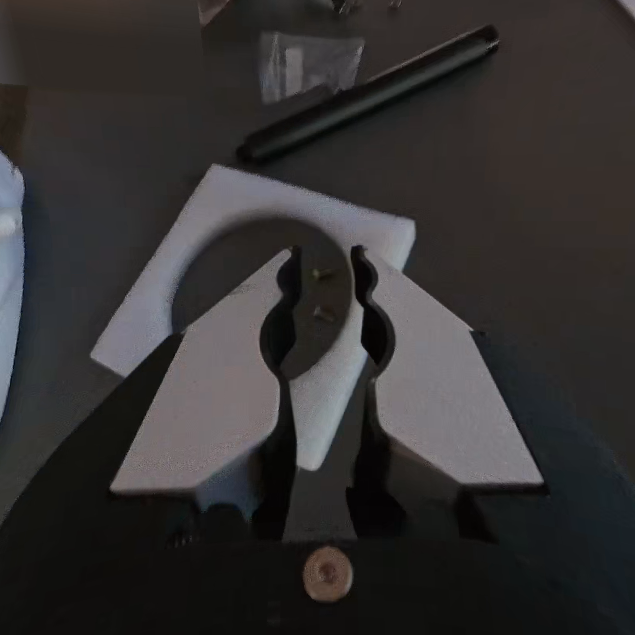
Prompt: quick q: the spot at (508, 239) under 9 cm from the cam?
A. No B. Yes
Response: A

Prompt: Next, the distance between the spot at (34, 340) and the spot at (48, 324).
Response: 1.0 cm

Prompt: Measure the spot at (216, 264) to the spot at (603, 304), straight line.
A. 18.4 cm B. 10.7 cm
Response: A

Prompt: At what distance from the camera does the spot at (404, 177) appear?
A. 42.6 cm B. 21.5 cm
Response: B

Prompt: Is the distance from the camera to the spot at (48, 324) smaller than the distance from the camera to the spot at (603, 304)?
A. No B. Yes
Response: A

